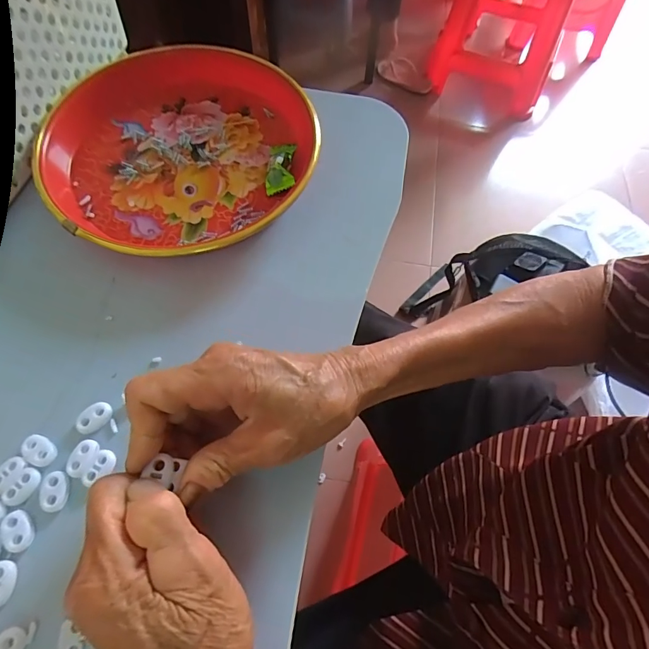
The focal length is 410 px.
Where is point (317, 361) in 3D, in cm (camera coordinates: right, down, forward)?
(-0.4, 2.1, 23.1)

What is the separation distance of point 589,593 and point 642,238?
3.914ft

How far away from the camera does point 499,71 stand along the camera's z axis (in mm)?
1420

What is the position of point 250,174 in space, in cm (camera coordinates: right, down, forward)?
(-6.2, -12.6, 34.8)

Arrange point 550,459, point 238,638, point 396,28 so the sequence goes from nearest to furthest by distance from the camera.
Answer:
point 238,638
point 550,459
point 396,28

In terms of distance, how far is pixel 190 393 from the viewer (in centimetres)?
19.9

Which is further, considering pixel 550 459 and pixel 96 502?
pixel 550 459

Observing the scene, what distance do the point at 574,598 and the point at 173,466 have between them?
23.3 cm

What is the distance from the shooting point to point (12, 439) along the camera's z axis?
26.1 centimetres

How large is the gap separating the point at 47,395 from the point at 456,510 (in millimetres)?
340

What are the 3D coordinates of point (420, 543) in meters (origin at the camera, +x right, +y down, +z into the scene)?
(0.089, 0.202, 0.383)

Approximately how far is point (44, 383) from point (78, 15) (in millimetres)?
298

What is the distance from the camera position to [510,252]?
778 millimetres

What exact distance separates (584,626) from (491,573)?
60 millimetres

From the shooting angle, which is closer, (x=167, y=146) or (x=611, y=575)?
(x=611, y=575)

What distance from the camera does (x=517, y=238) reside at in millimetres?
818

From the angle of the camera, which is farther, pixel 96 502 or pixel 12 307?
pixel 12 307

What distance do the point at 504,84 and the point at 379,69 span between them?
48.8 centimetres

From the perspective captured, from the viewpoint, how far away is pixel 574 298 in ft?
0.935

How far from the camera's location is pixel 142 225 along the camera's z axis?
1.064 feet

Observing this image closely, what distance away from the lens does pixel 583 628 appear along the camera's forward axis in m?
0.212

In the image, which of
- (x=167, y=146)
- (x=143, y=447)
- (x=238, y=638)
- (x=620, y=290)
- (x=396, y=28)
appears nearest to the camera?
(x=238, y=638)

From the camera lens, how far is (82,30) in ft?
1.138
